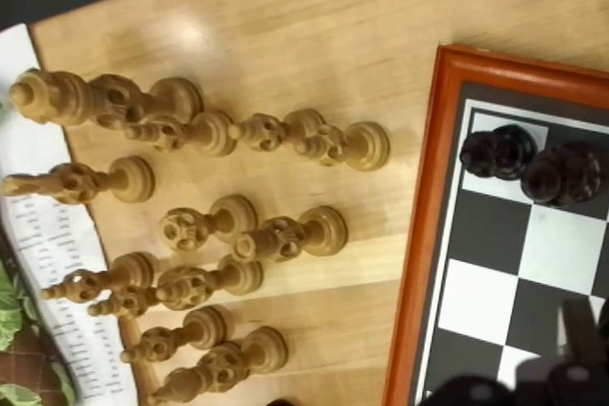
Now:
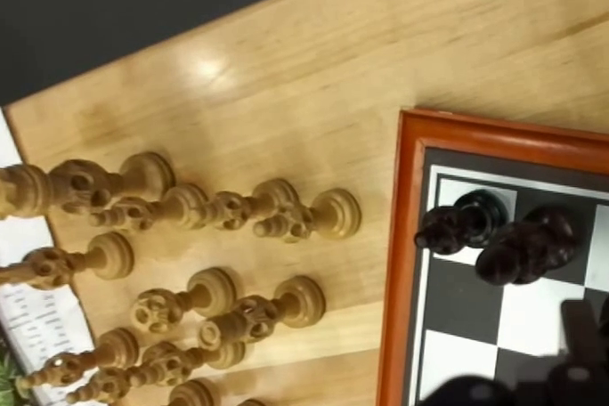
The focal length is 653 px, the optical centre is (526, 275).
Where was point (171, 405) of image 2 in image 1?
[186, 328]
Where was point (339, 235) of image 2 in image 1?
[366, 167]
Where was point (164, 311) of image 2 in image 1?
[192, 228]
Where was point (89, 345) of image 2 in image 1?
[103, 267]
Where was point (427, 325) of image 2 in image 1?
[451, 256]
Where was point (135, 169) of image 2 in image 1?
[165, 92]
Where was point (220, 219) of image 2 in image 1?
[257, 139]
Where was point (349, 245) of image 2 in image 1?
[376, 177]
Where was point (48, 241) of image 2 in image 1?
[68, 161]
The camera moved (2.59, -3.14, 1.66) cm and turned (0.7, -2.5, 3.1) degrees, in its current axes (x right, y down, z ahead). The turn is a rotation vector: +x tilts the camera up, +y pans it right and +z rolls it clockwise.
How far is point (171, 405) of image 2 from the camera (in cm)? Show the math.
In image 1: (186, 328)
Lens distortion: small
Corrected for the turn = (186, 328) rotated by (-0.7, 2.5, -3.1) degrees = (225, 352)
Disparity in x = 225 - 171 = 54 px
Pixels from centre = 225 - 526 = -301 px
Depth = (focal length · move right - pixels from centre · move ahead) / disparity = (653 · 2.59 - (-301) · 1.66) / 54 = (1691.27 - (-499.66)) / 54 = 2190.93 / 54 = 40.6 cm
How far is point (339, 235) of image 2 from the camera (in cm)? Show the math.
In image 1: (366, 167)
Lens distortion: small
Corrected for the turn = (366, 167) rotated by (-0.7, 2.5, -3.1) degrees = (391, 184)
Disparity in x = 391 - 339 = 52 px
Pixels from centre = 391 - 526 = -135 px
Depth = (focal length · move right - pixels from centre · move ahead) / disparity = (653 · 2.59 - (-135) · 1.66) / 52 = (1691.27 - (-224.1)) / 52 = 1915.37 / 52 = 36.8 cm
